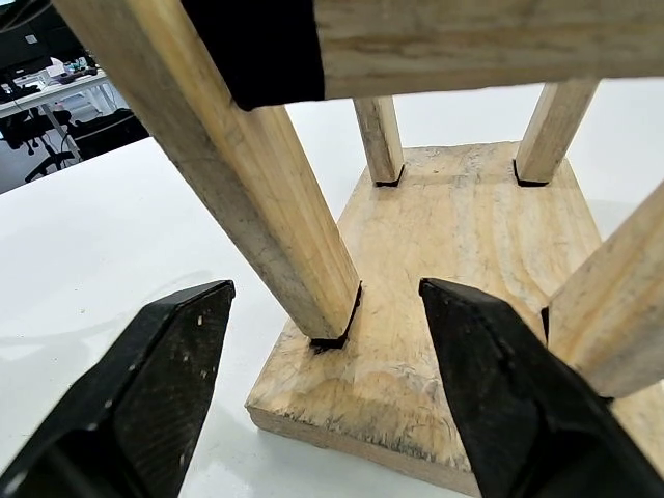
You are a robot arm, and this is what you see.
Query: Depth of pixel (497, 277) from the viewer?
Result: approx. 0.141 meters
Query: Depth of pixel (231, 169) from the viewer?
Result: approx. 0.068 meters
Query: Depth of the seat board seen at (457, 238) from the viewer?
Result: approx. 0.166 meters
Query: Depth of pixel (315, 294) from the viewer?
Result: approx. 0.106 meters
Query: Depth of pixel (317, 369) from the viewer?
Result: approx. 0.126 meters
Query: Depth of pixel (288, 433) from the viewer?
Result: approx. 0.124 meters
